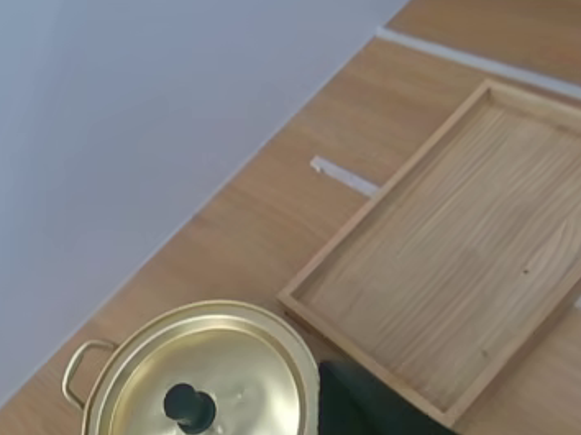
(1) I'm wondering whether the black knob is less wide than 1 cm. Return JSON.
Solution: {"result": false}
